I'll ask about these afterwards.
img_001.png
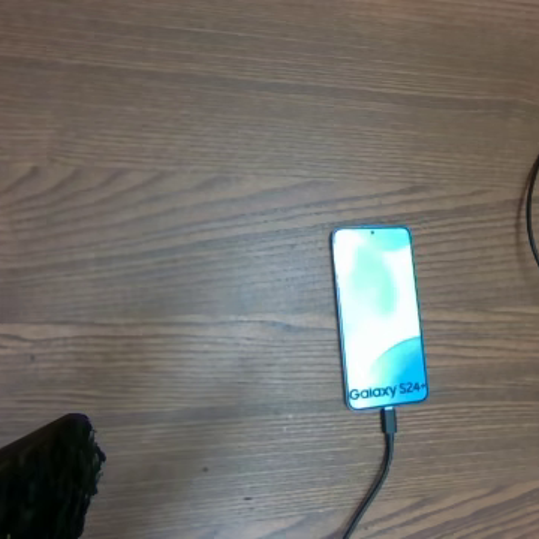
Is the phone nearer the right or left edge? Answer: right
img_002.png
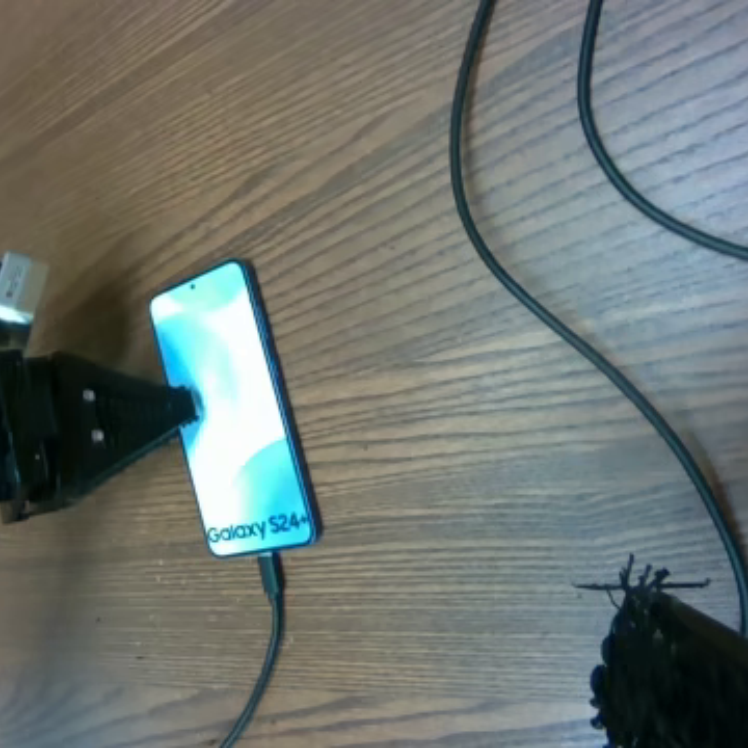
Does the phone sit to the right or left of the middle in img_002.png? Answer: left
